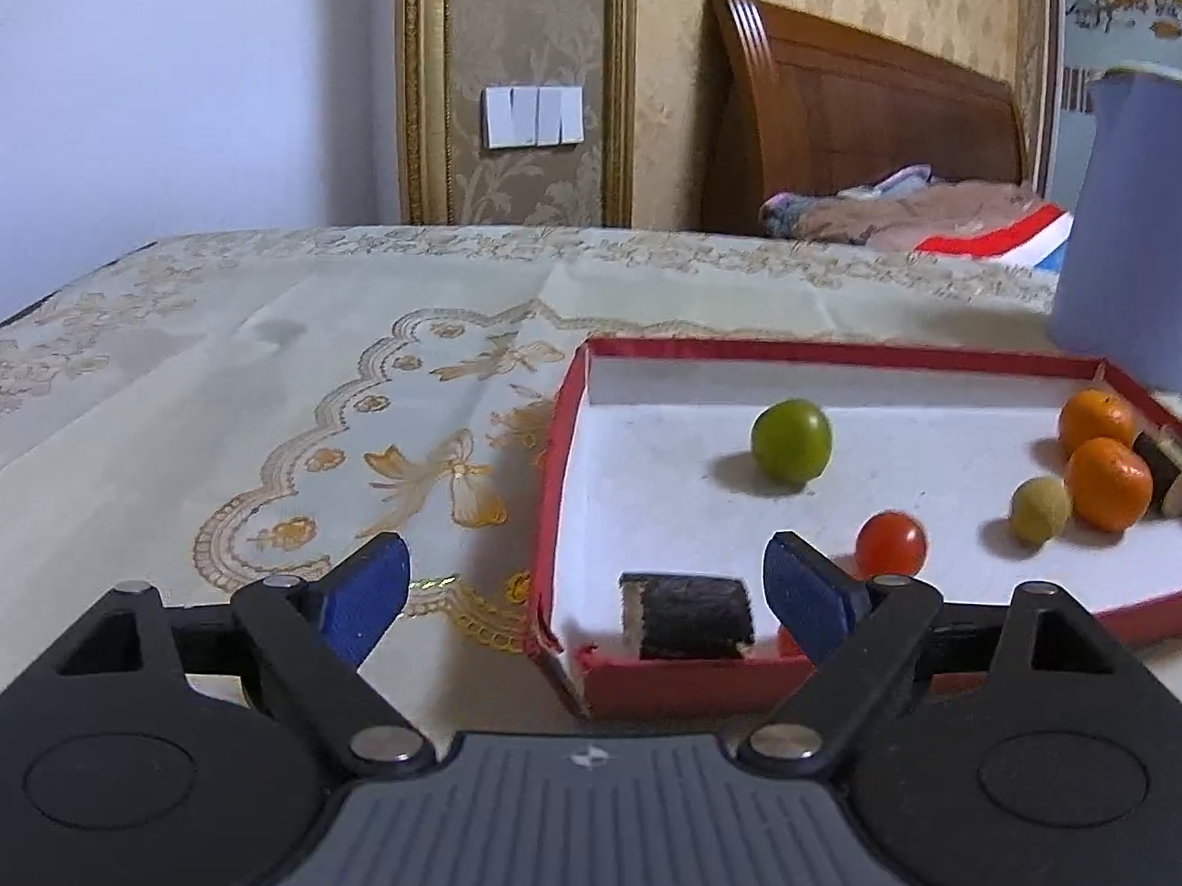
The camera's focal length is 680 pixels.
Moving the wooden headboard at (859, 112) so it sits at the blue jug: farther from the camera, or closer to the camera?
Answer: Closer
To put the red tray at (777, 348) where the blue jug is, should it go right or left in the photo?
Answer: Right
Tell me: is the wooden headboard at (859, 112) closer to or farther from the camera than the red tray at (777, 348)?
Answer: Farther
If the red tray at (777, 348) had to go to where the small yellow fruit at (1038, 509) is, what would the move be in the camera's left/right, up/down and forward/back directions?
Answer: 84 mm to the right, then 66 mm down, then 104 mm back
